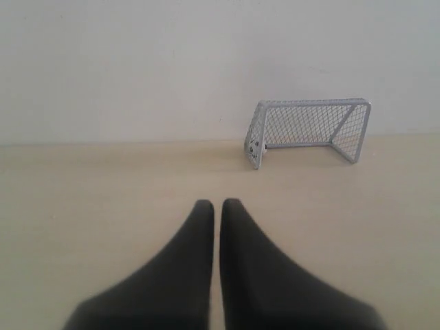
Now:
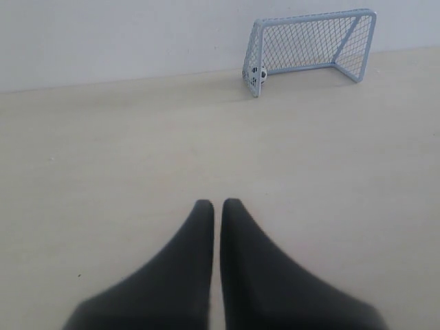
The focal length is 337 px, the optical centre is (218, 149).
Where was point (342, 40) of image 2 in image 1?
[338, 123]
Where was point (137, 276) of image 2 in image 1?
on the gripper
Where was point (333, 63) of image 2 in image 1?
[330, 143]
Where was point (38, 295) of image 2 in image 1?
out of view
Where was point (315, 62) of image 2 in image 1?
[313, 140]
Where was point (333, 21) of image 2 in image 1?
[330, 107]
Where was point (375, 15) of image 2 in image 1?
[369, 105]
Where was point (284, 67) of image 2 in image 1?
[283, 142]
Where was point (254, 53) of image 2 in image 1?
[256, 129]
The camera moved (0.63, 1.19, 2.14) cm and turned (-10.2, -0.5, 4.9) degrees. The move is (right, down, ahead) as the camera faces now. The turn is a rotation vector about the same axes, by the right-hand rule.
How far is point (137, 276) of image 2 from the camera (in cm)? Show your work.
In image 1: it moves with the camera, so can't triangulate
Depth ≈ 6.8 cm
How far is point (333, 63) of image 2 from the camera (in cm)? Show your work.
In image 1: (330, 143)
Lens distortion: small
Corrected for the turn = (330, 143) rotated by (10.2, 0.5, -4.9) degrees = (332, 72)
Disparity in y = 72 - 63 = 9 px, too small to triangulate
Depth ≈ 67.0 cm
